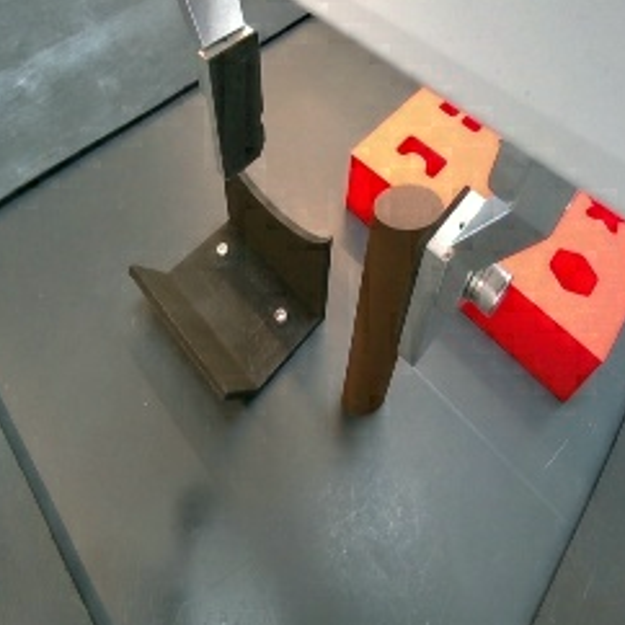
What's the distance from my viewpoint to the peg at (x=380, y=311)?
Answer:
22.3 centimeters
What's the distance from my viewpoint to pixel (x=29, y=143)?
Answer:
42.2 centimeters
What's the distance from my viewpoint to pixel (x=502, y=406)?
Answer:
31.4 centimeters
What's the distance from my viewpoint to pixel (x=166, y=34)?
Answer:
52.4 centimeters
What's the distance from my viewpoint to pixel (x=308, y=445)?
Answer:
29.3 centimeters
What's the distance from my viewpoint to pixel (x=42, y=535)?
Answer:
24.5 centimeters
